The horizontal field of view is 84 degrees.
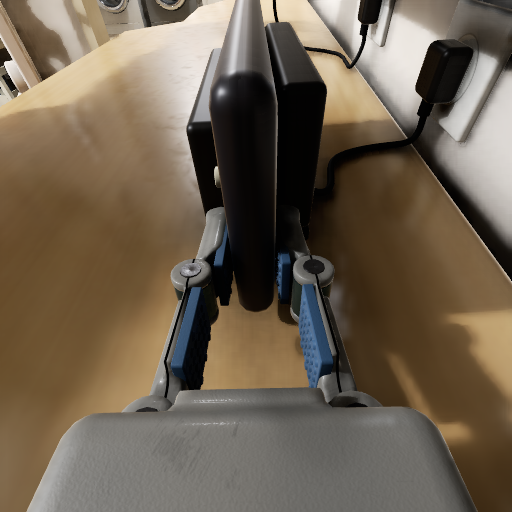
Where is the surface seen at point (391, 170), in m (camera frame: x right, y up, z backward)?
(0.123, 0.078, -0.257)

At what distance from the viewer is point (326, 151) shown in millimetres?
285

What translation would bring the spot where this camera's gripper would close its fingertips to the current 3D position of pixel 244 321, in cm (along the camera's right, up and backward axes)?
(-0.5, -4.3, -2.3)

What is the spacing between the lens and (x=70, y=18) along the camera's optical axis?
148.9cm

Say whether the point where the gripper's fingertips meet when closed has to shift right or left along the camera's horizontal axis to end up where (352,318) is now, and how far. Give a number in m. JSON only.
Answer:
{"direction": "right", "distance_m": 0.055}

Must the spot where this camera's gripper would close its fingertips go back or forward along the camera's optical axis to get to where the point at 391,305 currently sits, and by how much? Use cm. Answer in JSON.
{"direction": "forward", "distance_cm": 2.6}

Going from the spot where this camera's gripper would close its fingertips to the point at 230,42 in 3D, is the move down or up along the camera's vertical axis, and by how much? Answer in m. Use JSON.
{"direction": "up", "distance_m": 0.066}

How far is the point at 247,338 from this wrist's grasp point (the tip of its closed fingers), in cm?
5.3

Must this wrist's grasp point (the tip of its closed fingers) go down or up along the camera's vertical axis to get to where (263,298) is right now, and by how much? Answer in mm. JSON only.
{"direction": "down", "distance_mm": 26}

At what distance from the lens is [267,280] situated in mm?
126

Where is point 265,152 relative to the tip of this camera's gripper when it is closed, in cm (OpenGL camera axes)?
(0.4, 2.4, 5.5)

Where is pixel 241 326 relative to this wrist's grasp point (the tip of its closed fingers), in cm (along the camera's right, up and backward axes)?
(-0.7, -4.5, -2.1)

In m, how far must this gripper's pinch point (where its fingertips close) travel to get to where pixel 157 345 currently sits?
0.077

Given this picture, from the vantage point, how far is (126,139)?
0.322 m

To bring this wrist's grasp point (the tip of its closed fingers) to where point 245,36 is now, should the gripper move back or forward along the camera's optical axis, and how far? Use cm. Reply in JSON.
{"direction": "back", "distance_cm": 4.0}

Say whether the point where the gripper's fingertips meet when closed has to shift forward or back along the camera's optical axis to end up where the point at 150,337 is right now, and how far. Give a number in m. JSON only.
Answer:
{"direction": "forward", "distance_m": 0.019}

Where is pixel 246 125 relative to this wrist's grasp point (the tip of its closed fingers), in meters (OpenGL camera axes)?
(-0.001, 0.028, 0.063)

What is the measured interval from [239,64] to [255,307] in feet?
0.327
